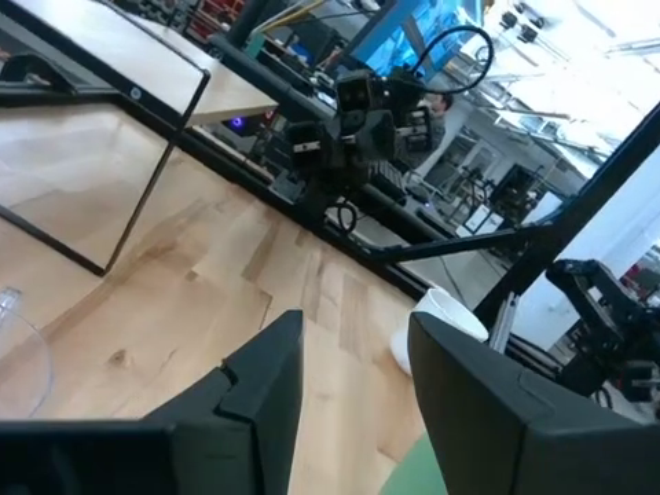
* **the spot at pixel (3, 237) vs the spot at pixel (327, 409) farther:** The spot at pixel (327, 409)
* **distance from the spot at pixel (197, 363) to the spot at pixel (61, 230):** 7.0 in
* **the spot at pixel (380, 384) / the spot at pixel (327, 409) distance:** 4.6 in
